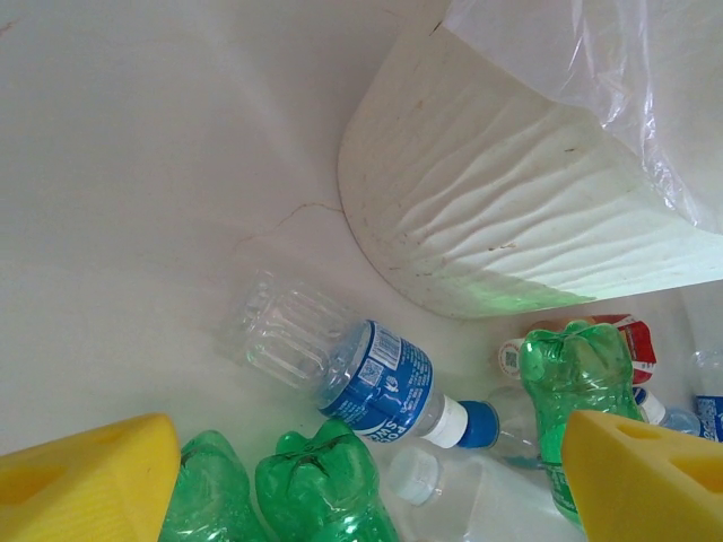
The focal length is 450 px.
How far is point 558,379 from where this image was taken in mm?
254

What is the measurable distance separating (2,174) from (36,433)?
0.145 meters

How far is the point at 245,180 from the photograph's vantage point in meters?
0.311

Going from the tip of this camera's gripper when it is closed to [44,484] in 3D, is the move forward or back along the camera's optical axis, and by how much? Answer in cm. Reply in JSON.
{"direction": "back", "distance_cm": 2.3}

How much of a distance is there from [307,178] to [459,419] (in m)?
0.199

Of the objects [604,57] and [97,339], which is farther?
[97,339]

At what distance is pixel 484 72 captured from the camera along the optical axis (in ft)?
0.602

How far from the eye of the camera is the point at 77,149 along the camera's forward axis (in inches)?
10.61

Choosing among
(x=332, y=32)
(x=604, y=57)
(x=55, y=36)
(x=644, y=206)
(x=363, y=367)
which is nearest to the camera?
(x=604, y=57)

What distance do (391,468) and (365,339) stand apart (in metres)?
0.094

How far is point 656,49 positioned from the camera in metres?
0.114

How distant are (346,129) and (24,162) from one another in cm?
21.7

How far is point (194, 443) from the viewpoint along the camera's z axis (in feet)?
0.717

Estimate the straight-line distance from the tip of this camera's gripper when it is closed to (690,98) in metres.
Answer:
0.120

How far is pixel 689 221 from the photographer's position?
0.496ft

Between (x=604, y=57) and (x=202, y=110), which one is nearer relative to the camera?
(x=604, y=57)

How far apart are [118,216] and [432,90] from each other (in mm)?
198

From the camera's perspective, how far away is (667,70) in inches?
4.55

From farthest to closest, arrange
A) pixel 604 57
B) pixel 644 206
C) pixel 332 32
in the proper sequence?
pixel 332 32
pixel 644 206
pixel 604 57

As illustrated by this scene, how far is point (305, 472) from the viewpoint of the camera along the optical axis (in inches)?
8.63

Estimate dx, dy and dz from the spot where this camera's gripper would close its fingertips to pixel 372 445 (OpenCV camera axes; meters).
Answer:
(0.005, 0.083, 0.203)

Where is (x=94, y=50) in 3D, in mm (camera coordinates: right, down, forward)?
(-177, -146, 291)

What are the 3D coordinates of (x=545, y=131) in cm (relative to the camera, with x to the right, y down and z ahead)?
(7.1, -5.4, 17.1)

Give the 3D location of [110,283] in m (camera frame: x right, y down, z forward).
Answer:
(-0.147, 0.008, 0.257)

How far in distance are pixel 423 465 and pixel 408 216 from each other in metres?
0.151

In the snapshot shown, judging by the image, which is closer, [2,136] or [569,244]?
[569,244]

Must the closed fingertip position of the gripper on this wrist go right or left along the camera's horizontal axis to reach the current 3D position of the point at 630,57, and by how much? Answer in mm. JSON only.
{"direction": "right", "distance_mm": 71}
